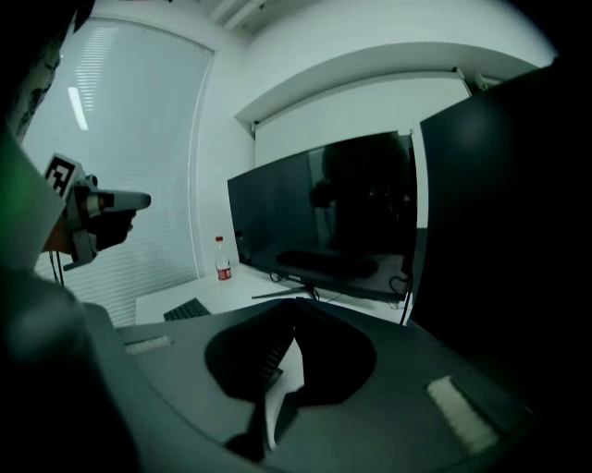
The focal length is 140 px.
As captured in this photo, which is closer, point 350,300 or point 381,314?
point 381,314

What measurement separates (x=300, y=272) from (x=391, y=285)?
0.810 feet

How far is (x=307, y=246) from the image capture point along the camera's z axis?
1.219 feet

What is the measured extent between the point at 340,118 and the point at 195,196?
0.829 meters

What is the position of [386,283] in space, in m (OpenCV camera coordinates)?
(0.205, 0.112, 0.274)

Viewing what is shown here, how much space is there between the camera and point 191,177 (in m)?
0.615

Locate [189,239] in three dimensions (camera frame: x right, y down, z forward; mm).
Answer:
(-577, 34, 652)

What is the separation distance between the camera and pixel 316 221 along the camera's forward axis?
0.339 meters

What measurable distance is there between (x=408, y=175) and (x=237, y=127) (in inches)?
41.05

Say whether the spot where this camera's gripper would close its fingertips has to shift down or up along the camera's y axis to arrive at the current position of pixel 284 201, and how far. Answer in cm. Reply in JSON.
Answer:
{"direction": "up", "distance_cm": 14.2}

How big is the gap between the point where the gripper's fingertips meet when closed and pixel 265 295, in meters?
0.432

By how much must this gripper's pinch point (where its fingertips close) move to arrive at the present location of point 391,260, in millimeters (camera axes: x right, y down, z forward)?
(210, 5, 152)

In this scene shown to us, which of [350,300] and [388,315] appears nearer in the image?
[388,315]

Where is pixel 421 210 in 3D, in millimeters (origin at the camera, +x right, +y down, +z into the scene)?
(491, -91, 433)

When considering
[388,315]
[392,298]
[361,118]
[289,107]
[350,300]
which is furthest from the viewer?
[289,107]

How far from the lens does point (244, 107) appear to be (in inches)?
26.60

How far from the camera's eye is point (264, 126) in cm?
79.7

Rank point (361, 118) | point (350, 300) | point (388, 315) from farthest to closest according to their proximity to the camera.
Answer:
point (361, 118)
point (350, 300)
point (388, 315)

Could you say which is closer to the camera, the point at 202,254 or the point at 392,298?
the point at 392,298

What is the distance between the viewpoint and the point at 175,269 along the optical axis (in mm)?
581

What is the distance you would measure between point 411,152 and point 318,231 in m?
0.261

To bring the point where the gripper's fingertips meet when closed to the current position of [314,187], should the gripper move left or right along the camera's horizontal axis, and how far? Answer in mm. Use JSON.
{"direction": "right", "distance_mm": 54}

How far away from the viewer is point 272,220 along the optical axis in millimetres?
425

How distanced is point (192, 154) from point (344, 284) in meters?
0.922

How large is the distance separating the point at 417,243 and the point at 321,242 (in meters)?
0.272

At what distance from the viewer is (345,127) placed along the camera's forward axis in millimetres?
533

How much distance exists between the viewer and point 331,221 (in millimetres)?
317
